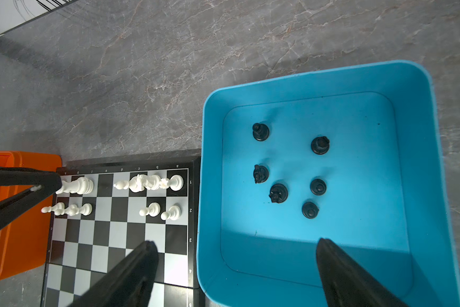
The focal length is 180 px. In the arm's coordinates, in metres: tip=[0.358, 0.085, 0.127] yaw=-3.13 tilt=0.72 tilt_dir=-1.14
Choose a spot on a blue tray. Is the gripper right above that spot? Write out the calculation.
Blue tray: pixel (210, 182)
Spot straight below the gripper: (268, 212)
Error right in the picture ≈ -0.053 m
Error up in the picture ≈ 0.033 m
Picture right, in the arm's axes = (cos(yaw), sin(yaw)) = (cos(-3.13), sin(-3.13)) = (-1.000, -0.012)
Picture up, in the arm's axes = (-sin(yaw), cos(yaw)) = (0.012, -1.000)
Move = error right × picture right + error up × picture up = -0.053 × (-1.000, -0.012) + 0.033 × (0.012, -1.000) = (0.053, -0.032) m
Goal = tip + move = (0.358, 0.085) + (0.053, -0.032) = (0.411, 0.053) m
Distance to move = √(0.053² + (-0.032)²) = 0.062 m
Lined up (within 0.02 m)? 0.062 ≥ 0.02, so no
